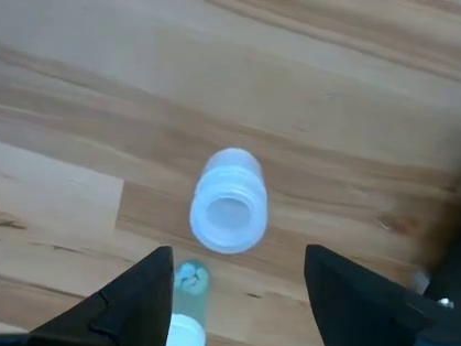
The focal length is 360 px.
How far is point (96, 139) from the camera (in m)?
0.20
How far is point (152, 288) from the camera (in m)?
0.08
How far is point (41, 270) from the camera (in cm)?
23.4
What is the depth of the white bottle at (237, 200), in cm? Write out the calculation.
Actual size ≈ 3.1 cm
Opposite edges: (193, 200), (266, 200)
Size in pixels = 266 − 193 = 73 px
Distance = focal length × actual size ÷ size in pixels = 360 × 3.1 ÷ 73 = 15.3 cm
